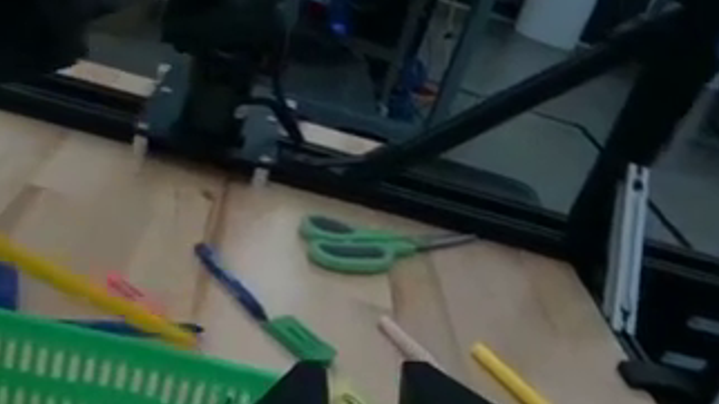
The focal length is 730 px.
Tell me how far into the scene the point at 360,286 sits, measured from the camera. I'd say 21in.
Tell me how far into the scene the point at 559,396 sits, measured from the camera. I'd say 19in.
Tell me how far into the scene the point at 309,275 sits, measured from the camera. I'd say 20in.
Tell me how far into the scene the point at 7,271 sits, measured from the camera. I'd say 16in.
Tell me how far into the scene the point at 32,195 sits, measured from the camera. I'd say 19in.
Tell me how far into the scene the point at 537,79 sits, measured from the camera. I'd say 25in.
